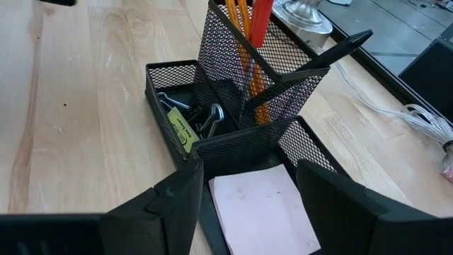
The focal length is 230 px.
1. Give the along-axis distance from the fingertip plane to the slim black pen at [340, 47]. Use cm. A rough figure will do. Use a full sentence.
The fingertips would draw level with the slim black pen at [340, 47] after a forward move of 5 cm.
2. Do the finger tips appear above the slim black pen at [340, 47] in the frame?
No.
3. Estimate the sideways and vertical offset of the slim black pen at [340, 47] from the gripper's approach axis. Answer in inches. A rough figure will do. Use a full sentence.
The sideways and vertical offset from the gripper's axis to the slim black pen at [340, 47] is 2 in right and 2 in up.
